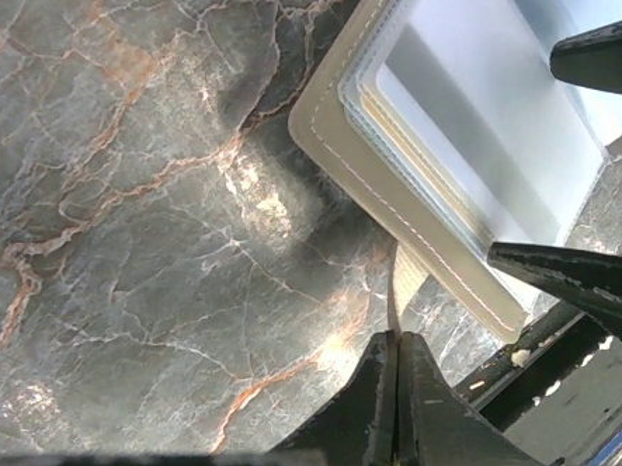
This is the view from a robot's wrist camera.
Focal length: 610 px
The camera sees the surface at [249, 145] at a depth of 6 in.
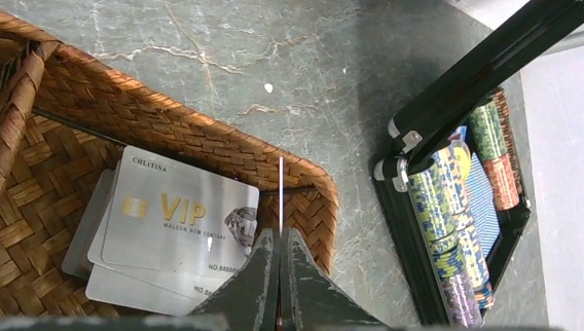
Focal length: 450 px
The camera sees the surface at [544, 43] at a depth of 11 in.
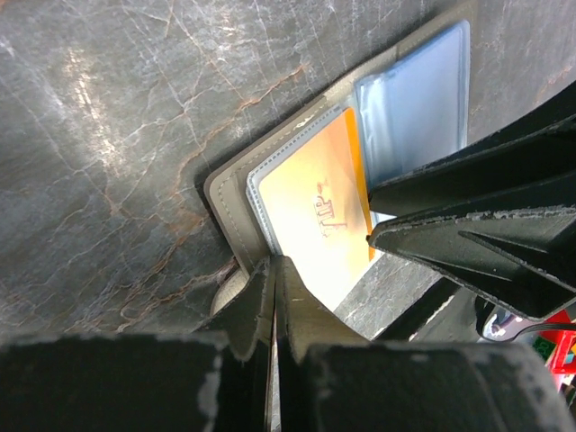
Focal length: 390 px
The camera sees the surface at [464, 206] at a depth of 6 in.
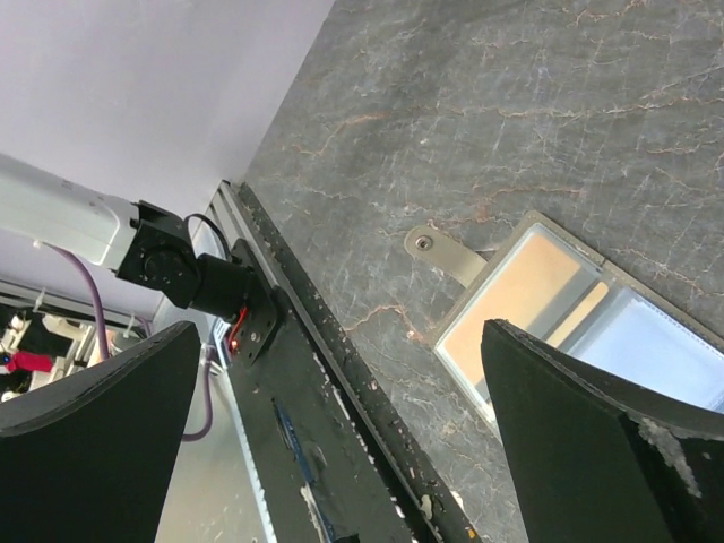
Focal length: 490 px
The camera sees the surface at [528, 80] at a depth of 13 in.
